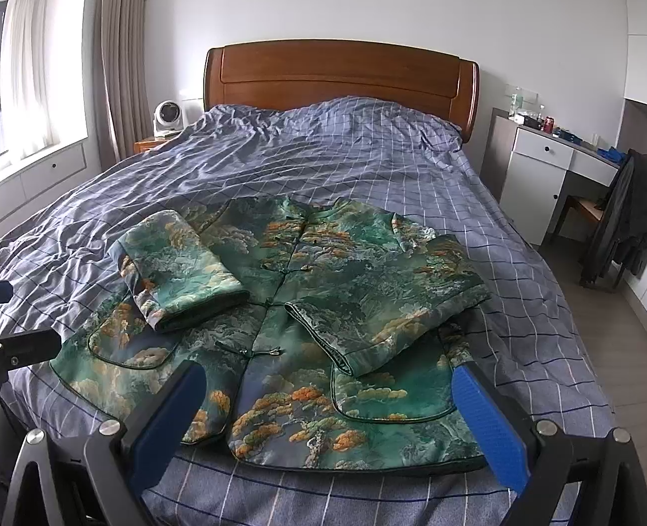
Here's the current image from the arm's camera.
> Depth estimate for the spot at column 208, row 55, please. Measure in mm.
Roughly 1744 millimeters.
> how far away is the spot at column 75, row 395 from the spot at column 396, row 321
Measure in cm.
Looks like 45.4 centimeters.
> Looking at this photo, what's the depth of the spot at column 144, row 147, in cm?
Depth: 185.4 centimeters.
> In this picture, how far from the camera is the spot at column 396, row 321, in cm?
Around 36.6 centimeters.
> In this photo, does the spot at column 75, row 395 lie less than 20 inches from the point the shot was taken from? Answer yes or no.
Yes
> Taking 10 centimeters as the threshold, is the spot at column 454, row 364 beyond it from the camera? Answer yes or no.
Yes
